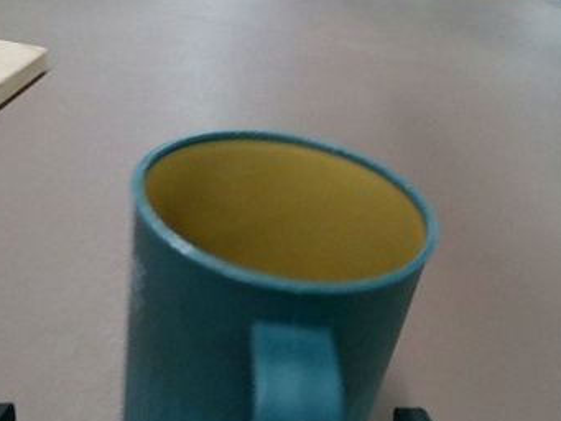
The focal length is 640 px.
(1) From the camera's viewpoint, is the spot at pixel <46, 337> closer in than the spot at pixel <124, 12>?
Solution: yes
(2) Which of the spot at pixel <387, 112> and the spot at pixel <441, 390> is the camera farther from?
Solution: the spot at pixel <387, 112>
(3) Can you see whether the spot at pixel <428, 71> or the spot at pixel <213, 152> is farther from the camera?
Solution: the spot at pixel <428, 71>
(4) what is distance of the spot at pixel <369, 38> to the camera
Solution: 75.2 centimetres
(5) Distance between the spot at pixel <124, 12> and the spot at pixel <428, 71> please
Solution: 32.7 centimetres
